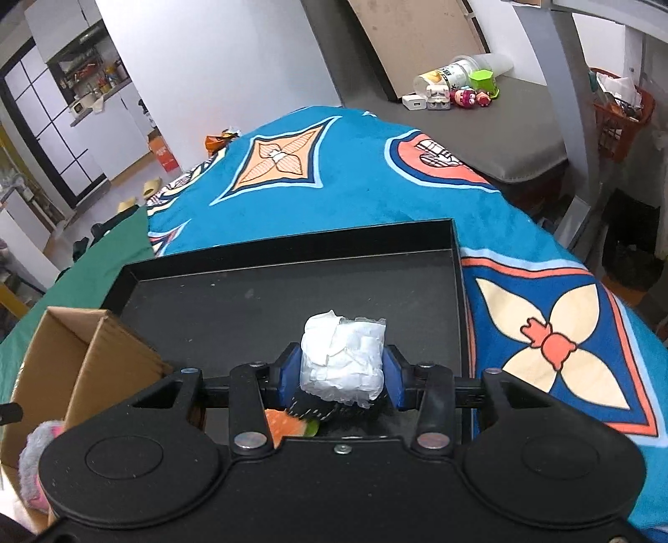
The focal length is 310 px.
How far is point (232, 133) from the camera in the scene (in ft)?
3.846

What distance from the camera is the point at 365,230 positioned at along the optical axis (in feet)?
0.796

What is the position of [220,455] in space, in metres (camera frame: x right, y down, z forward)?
(-0.024, 0.036, 0.050)

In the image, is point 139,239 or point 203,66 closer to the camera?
point 139,239

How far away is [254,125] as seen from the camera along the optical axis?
1317 millimetres

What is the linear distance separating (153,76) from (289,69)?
640 mm

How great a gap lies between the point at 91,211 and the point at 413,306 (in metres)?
2.867

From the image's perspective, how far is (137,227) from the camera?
0.463 m

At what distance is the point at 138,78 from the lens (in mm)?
921

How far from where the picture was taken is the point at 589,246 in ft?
1.451

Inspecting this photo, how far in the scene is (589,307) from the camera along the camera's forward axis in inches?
6.85

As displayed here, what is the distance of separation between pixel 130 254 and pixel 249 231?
239mm

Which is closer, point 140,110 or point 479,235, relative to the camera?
point 479,235

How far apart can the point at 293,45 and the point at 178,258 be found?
1.349 m

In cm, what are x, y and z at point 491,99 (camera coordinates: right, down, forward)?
(28.3, -33.5, 47.7)

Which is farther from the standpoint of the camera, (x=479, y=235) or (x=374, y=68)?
(x=374, y=68)

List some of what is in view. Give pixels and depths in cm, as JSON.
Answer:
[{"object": "burger toy", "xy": [288, 422], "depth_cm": 16.6}, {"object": "black tray", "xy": [292, 250], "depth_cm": 27.1}, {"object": "blue patterned blanket", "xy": [355, 176], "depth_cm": 34.9}]

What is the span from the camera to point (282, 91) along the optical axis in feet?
4.190
